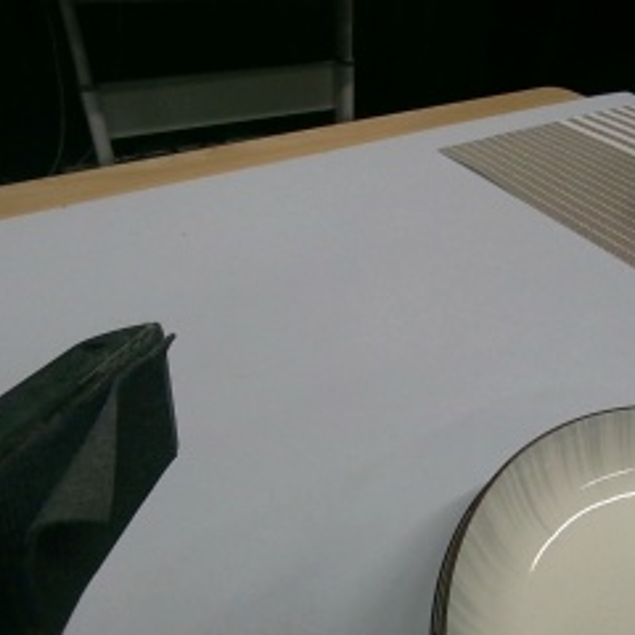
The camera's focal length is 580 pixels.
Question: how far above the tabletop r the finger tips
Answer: Around 11.8 centimeters

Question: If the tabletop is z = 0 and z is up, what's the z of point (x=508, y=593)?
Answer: Around 1.6 centimeters

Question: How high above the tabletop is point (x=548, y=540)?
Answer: Around 1.5 centimeters

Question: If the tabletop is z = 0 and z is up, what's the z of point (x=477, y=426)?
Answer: Around 0.0 centimeters

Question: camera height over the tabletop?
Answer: Around 19.4 centimeters

